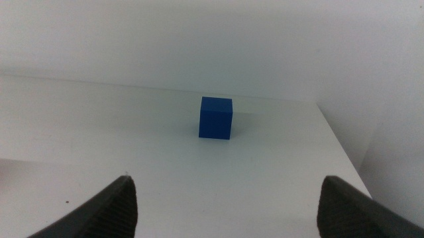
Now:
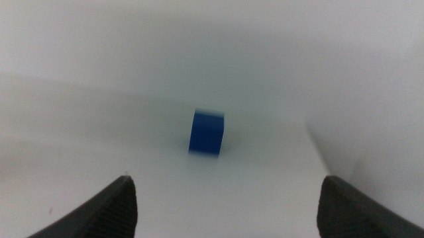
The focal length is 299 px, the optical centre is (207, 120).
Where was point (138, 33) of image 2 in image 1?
[140, 21]
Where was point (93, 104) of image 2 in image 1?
[100, 97]
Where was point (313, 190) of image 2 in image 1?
[326, 169]
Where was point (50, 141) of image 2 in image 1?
[61, 136]
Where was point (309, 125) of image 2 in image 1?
[319, 104]
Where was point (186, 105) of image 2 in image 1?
[193, 92]
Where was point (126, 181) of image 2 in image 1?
on the gripper
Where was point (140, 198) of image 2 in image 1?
[153, 186]
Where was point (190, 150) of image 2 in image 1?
[200, 136]
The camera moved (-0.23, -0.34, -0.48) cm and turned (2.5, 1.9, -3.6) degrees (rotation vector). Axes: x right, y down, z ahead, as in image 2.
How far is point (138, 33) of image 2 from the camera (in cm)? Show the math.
Match in image 1: (140, 21)
Lens distortion: small
Corrected for the turn = (140, 21) rotated by (-2.5, -1.9, 3.6) degrees = (136, 30)
Shift in y = 30 − 33 = -3 px, too small to triangulate
Depth ≈ 59.1 cm
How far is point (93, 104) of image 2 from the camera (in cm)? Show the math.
Match in image 1: (100, 97)
Lens distortion: small
Corrected for the turn = (100, 97) rotated by (-2.5, -1.9, 3.6) degrees = (90, 103)
Shift in x = 90 − 93 = -3 px, too small to triangulate
Depth ≈ 59.1 cm
